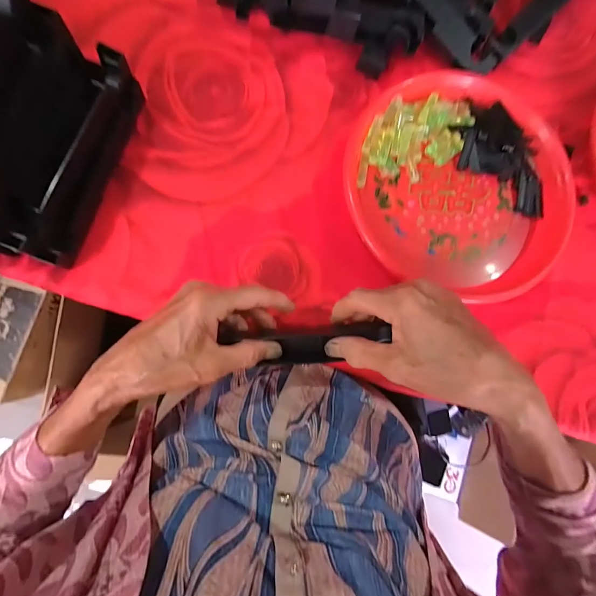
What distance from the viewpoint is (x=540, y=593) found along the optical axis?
26.8cm

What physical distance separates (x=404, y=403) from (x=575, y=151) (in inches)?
14.61

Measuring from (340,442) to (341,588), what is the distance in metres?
0.115

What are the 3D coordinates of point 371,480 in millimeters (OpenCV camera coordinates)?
(61, 151, 286)

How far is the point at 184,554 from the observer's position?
201mm

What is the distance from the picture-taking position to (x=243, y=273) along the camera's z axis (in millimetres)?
357

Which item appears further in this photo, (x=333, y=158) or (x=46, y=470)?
(x=333, y=158)

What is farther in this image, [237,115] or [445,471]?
[445,471]

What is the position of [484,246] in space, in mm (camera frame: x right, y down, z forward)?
(206, -57, 381)

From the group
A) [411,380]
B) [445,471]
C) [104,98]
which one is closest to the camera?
[411,380]

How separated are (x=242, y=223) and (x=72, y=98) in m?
0.185

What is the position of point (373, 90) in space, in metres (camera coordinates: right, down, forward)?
(0.085, -0.234, 0.388)

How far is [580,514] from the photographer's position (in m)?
0.243

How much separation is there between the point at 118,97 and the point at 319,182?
21.0 cm

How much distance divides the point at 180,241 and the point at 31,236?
0.124 metres

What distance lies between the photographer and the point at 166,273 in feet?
1.161

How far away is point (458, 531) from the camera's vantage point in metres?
0.768

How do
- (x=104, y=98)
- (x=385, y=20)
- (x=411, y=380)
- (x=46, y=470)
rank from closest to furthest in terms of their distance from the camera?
(x=411, y=380)
(x=46, y=470)
(x=104, y=98)
(x=385, y=20)

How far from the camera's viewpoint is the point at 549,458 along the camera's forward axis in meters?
0.228

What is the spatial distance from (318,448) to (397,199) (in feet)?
0.880

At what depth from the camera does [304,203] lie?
36.9cm

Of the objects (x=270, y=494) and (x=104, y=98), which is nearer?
(x=270, y=494)

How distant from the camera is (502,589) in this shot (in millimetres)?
316
